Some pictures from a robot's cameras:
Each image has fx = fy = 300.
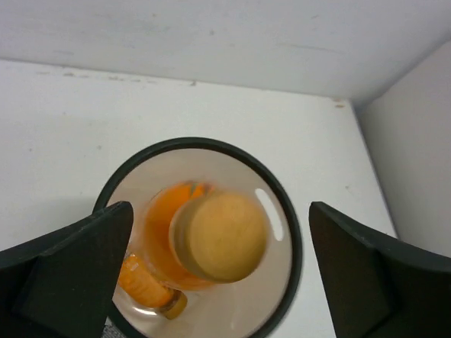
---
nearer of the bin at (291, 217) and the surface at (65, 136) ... The bin at (291, 217)
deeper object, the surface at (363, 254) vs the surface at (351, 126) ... The surface at (351, 126)
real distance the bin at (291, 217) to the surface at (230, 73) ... 16.4 in
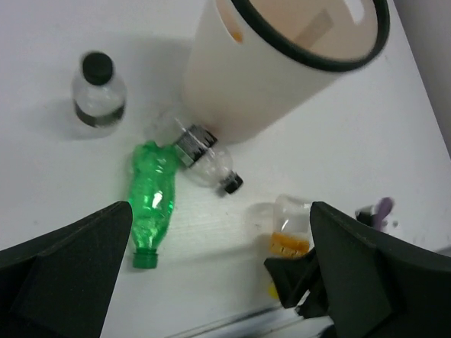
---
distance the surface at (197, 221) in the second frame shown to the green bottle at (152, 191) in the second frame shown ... 3.5 in
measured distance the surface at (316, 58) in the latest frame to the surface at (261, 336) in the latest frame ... 14.7 in
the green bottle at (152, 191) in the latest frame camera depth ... 14.8 in
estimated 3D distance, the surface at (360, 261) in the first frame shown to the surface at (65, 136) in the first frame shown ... 20.0 in
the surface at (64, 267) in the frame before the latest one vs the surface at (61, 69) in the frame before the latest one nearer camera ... The surface at (64, 267) in the frame before the latest one
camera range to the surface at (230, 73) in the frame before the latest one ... 24.8 in
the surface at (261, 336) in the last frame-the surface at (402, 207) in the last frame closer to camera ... The surface at (261, 336) in the last frame
